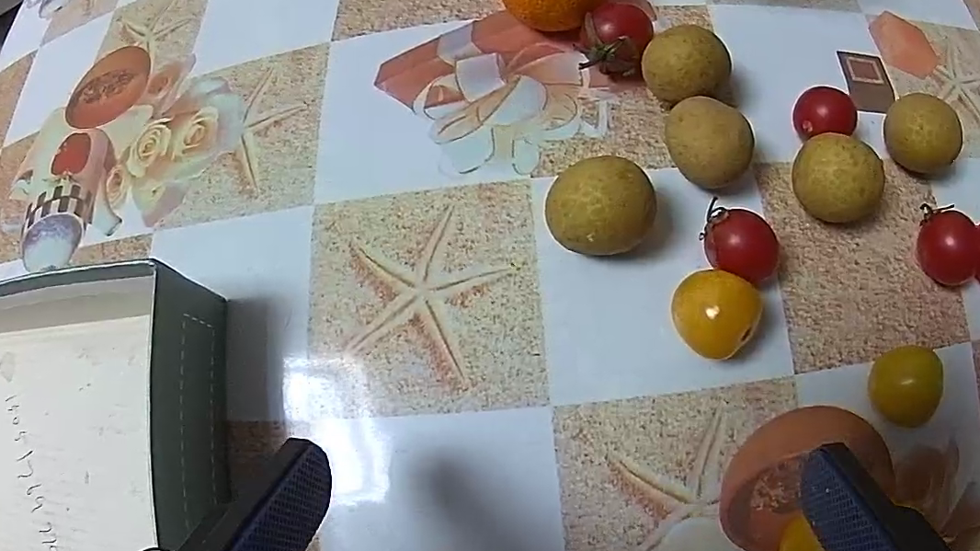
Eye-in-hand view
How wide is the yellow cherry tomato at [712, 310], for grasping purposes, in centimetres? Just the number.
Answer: 2.2
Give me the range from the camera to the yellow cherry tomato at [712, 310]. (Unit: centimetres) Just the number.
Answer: 13.0
